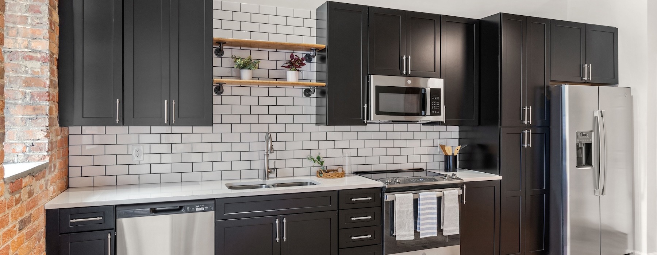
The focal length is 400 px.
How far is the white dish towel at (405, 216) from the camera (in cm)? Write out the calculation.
Edge pixels: (403, 193), (404, 240)
Actual span ≈ 37.3 cm
Apparent span = sqrt((404 - 403)^2 + (240 - 193)^2) = 47 px
Distance = focal length * actual span / apparent span = 400 * 37.3 / 47 = 317.4 cm
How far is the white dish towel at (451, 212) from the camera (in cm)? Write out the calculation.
Edge pixels: (450, 190), (450, 235)
Actual span ≈ 37.8 cm
Apparent span = 235 - 190 = 45 px
Distance = focal length * actual span / apparent span = 400 * 37.8 / 45 = 336.0 cm
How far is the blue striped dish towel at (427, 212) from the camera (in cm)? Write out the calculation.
Edge pixels: (426, 192), (426, 237)
Actual span ≈ 37.0 cm
Apparent span = 237 - 192 = 45 px
Distance = focal length * actual span / apparent span = 400 * 37.0 / 45 = 328.9 cm
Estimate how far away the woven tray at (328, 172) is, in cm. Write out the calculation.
Edge pixels: (315, 174), (345, 172)
Actual span ≈ 25.3 cm
Apparent span = sqrt((345 - 315)^2 + (174 - 172)^2) = 30 px
Distance = focal length * actual span / apparent span = 400 * 25.3 / 30 = 337.3 cm
